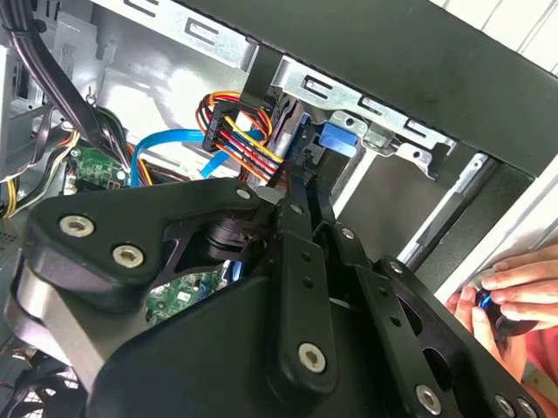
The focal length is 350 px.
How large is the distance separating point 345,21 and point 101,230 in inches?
4.13

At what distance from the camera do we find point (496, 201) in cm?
15.4

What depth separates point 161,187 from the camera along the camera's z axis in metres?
0.094

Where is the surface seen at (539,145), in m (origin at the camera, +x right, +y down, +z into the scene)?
(0.109, -0.026, 0.142)

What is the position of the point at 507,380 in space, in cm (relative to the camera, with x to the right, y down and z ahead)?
(5.7, 4.2, 8.4)

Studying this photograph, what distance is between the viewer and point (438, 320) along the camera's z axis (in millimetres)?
100

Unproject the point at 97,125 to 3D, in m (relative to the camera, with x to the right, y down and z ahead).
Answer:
(-0.105, -0.047, 0.200)

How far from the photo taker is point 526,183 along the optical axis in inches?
5.88

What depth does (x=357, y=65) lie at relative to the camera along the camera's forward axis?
12.8 cm

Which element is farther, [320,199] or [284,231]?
[320,199]

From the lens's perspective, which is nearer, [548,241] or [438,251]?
[438,251]

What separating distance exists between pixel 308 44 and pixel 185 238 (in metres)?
0.082

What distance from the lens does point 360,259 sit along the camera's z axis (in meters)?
0.113

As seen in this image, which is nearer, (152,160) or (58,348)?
(58,348)

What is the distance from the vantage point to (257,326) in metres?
0.073

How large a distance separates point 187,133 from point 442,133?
0.129 metres

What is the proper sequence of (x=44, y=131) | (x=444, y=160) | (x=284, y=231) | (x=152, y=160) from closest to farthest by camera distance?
1. (x=284, y=231)
2. (x=444, y=160)
3. (x=44, y=131)
4. (x=152, y=160)

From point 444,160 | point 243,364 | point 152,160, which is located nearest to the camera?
point 243,364

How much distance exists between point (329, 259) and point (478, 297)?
354mm

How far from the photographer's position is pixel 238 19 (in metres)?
0.120

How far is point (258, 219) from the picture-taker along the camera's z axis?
0.368 ft

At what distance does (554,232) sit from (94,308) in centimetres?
45.9

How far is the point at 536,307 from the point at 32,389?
51.0 centimetres
